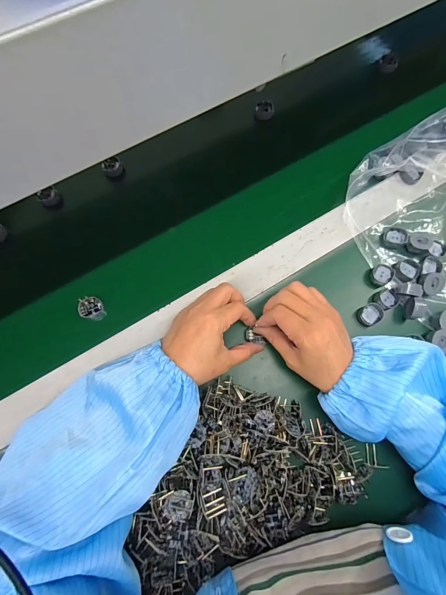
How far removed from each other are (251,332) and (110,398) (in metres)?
0.173

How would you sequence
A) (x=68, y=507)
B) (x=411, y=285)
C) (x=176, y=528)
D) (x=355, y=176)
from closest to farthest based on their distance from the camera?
(x=68, y=507) < (x=176, y=528) < (x=411, y=285) < (x=355, y=176)

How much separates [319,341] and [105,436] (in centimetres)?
22.2

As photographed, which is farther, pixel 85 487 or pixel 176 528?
pixel 176 528

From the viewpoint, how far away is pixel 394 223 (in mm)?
410

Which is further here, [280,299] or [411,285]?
[411,285]

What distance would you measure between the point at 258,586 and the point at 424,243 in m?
0.413

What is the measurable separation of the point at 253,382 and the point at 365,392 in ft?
0.415

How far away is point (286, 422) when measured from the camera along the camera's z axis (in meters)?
0.317

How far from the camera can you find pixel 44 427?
311 millimetres

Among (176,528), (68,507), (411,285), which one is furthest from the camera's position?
(411,285)

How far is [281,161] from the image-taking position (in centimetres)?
65.6

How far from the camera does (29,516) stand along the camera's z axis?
0.249m

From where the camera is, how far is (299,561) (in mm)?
261

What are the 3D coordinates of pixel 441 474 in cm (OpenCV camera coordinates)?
(21.5, 17.4, 29.6)

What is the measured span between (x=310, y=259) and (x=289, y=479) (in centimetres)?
26.1

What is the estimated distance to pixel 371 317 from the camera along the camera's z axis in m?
0.376

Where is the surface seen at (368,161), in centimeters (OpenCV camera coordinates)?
(20.8, -19.4, 43.0)

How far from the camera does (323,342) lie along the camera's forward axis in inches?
11.61

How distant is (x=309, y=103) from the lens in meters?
0.819

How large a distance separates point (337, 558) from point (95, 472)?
0.718 feet

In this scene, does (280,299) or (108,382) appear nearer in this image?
(108,382)

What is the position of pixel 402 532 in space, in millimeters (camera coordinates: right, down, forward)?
(156, 205, 262)
